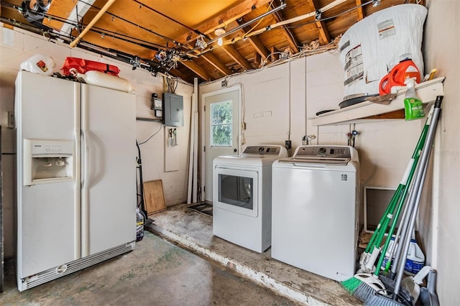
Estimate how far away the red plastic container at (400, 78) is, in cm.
137.8
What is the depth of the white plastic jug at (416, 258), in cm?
158.2
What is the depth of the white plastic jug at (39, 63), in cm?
175.1
